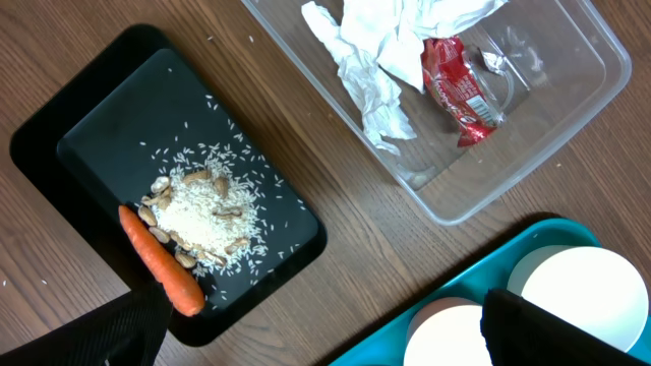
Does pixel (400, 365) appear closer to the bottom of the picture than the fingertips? Yes.
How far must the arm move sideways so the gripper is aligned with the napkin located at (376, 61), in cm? Should be 4.4 centimeters to the right.
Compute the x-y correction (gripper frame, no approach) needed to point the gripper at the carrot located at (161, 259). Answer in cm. Aligning the claw with the carrot located at (161, 259) in the gripper's frame takes 16.6 centimeters to the left and 14.1 centimeters down.
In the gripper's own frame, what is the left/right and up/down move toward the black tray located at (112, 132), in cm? The alignment correction needed for the black tray located at (112, 132) in the gripper's own frame is 21.9 centimeters to the left and 2.8 centimeters down.
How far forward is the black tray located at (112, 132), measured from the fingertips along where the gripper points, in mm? The black tray located at (112, 132) is 251 millimeters ahead.
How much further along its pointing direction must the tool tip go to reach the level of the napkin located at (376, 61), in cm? 24.3 centimeters in the pointing direction.
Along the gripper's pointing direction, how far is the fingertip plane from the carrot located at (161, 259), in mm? 191 millimeters in the pointing direction.
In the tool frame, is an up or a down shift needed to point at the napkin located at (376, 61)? To aim directly at the napkin located at (376, 61), the end effector must shift, in its own frame, up.
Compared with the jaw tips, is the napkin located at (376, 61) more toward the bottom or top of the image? The napkin located at (376, 61) is nearer the top of the image than the jaw tips.
